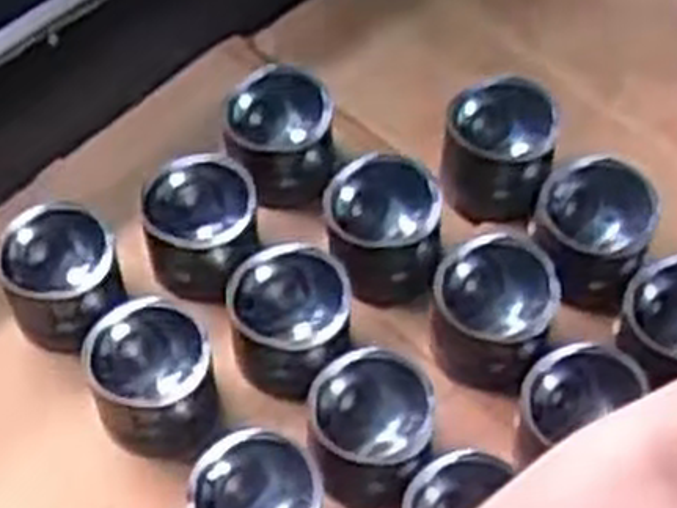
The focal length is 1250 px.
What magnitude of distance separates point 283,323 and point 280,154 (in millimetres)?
132

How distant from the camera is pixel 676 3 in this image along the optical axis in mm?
1117

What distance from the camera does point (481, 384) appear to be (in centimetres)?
86.9

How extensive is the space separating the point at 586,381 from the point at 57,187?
1.476 feet

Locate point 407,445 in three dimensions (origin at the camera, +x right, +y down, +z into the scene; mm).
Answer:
(45, 125, 806)

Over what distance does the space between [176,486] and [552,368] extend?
0.975 feet

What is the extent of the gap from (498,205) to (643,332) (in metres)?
0.148

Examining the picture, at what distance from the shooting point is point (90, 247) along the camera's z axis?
92.5 centimetres

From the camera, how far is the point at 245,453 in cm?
80.6

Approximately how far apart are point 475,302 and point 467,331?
39 millimetres

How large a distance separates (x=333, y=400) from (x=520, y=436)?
125mm

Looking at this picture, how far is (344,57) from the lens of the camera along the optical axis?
1047mm

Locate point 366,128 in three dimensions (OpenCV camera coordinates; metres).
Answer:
(0.023, -0.102, 1.027)

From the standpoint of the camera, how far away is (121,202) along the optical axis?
3.387ft

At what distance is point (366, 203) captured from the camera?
925mm

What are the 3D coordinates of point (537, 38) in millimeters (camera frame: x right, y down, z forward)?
(170, -183, 1083)

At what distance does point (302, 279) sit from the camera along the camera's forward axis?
2.889 ft

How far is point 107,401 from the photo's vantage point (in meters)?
0.814
